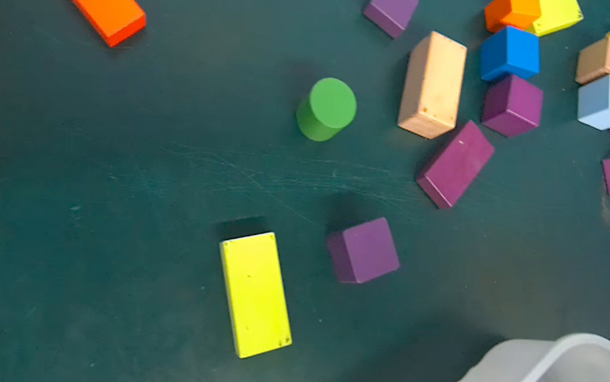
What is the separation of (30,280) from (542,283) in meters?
0.331

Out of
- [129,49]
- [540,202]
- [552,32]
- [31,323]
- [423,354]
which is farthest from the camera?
[552,32]

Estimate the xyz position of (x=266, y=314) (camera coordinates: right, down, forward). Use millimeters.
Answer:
(-21, 63, 245)

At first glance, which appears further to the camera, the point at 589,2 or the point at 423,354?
the point at 589,2

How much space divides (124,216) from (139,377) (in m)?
0.078

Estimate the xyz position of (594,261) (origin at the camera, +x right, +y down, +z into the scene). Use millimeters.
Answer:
(234, 53, 344)

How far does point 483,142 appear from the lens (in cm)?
30.3

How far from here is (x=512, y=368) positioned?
0.257 m

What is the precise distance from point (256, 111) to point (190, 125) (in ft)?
0.134

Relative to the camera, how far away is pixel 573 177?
1.140 feet

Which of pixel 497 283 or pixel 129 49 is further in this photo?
pixel 497 283

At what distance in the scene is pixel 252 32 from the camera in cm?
27.8

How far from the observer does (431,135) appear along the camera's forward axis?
0.991 feet

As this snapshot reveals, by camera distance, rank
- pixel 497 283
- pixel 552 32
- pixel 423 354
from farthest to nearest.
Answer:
pixel 552 32 → pixel 497 283 → pixel 423 354

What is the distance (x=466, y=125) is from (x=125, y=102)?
0.728ft

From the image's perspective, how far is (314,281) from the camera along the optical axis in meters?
0.271

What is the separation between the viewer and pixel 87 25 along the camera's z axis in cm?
24.8

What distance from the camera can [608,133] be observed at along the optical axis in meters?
0.366

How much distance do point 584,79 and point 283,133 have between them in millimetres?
268

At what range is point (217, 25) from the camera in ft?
0.890

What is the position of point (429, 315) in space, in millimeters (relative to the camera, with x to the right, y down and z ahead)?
(84, 77, 293)

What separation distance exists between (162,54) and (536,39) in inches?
10.37

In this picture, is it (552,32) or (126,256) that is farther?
(552,32)
